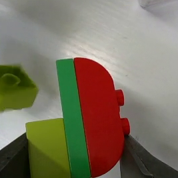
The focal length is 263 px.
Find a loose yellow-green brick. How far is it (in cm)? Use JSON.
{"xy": [6, 86], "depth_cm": 19.4}
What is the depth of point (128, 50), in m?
0.223
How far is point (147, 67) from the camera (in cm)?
22.2
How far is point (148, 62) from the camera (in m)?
0.221
